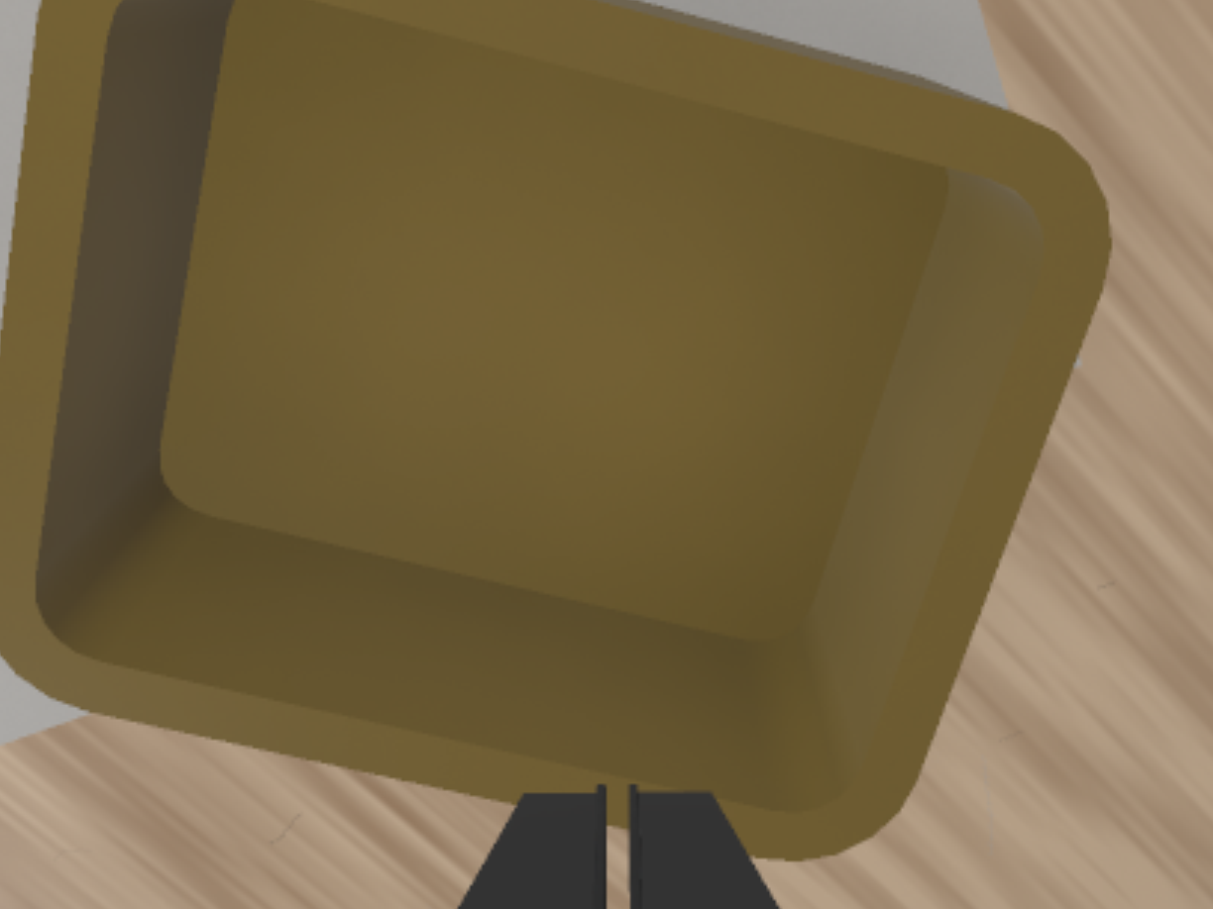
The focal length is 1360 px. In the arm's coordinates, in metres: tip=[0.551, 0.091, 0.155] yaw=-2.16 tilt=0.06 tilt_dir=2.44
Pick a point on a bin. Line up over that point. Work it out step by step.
Bin: at (509, 372)
Where the gripper would land: (619, 417)
Gap right in the image ~ -0.017 m
Gap up in the image ~ 0.008 m
Image right, in the arm's axes = (cos(yaw), sin(yaw)) = (cos(-2.16), sin(-2.16)) = (-0.556, -0.831)
Image up, in the arm's axes = (-sin(yaw), cos(yaw)) = (0.831, -0.556)
Move = gap right * image right + gap up * image up = -0.017 * (-0.556, -0.831) + 0.008 * (0.831, -0.556) = (0.016, 0.010) m
Goal = tip + move = (0.551, 0.091) + (0.016, 0.010) = (0.567, 0.101) m
Length of the move = sqrt(0.016**2 + 0.010**2) = 0.019 m
Already lined up (within 0.02 m)? 0.019 < 0.02, so yes
